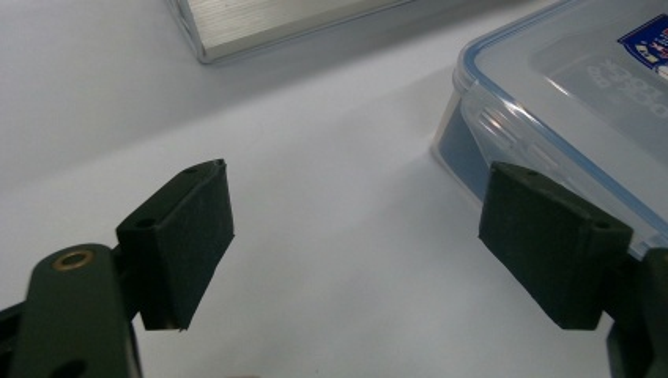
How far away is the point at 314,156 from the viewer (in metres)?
0.20

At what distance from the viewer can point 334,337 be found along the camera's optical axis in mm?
152

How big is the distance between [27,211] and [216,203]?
0.494 ft

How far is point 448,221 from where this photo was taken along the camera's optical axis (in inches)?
7.29

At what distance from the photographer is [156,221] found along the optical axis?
0.235 feet

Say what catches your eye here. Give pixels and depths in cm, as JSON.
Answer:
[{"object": "container", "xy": [567, 95], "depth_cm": 14.2}]

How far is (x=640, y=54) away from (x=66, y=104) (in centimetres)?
31.7

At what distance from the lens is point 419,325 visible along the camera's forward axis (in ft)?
0.51

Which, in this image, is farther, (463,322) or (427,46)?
(427,46)

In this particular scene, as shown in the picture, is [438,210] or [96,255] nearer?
[96,255]

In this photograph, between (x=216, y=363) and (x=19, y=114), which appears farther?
(x=19, y=114)

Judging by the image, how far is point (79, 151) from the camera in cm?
19.7

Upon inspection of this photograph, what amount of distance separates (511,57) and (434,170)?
0.07m

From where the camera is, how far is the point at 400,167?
0.20m

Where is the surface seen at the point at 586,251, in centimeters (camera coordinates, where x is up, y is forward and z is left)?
(-1.3, 7.3, -5.5)

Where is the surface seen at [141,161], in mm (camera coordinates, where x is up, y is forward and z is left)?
(16, 196, 111)

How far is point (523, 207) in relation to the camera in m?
0.09

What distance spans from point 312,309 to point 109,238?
0.356 feet
